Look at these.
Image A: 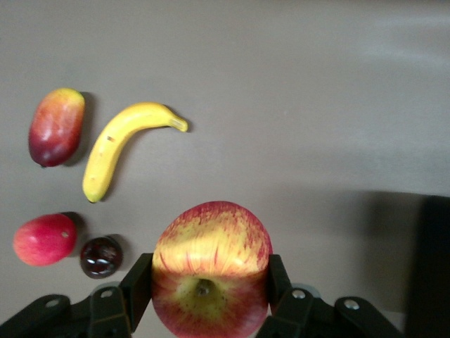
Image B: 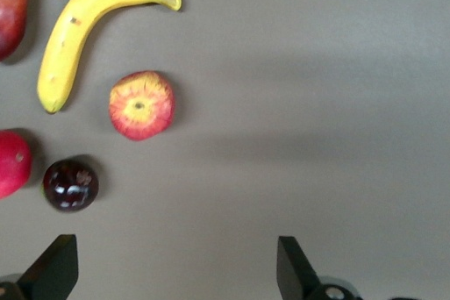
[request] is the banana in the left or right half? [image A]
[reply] left
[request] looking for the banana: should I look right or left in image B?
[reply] left
